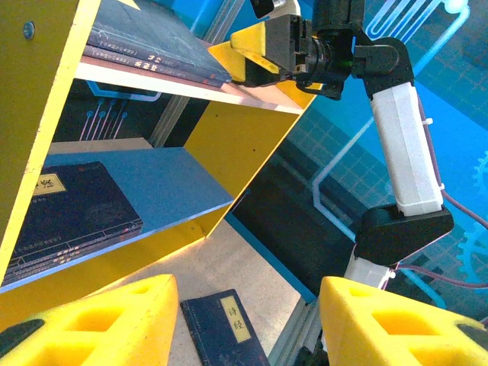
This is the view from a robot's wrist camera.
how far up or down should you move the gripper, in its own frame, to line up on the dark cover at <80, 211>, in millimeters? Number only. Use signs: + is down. 141
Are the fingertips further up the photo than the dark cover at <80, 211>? no
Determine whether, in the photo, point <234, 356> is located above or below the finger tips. below
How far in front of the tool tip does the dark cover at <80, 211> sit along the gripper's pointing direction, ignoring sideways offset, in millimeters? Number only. 262
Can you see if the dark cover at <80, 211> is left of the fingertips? yes
